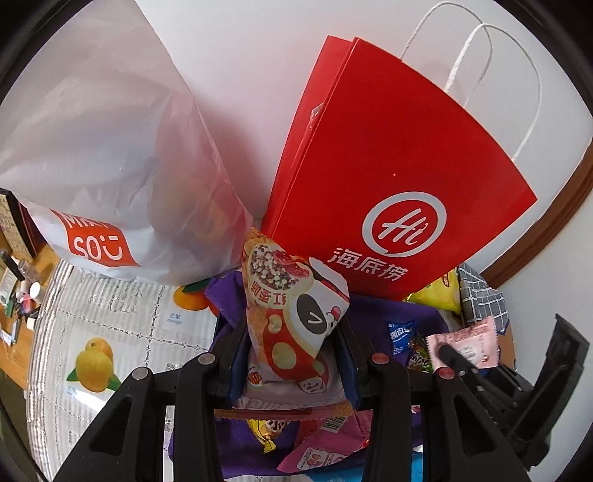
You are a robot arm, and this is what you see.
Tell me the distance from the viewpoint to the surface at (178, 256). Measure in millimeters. 177 mm
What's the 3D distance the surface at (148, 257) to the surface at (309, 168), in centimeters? 14.1 cm
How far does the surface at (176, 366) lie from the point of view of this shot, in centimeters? 19.4 cm
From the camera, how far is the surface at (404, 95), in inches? 3.7 in
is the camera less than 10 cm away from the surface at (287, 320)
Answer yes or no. Yes
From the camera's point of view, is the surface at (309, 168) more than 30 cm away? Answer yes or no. No
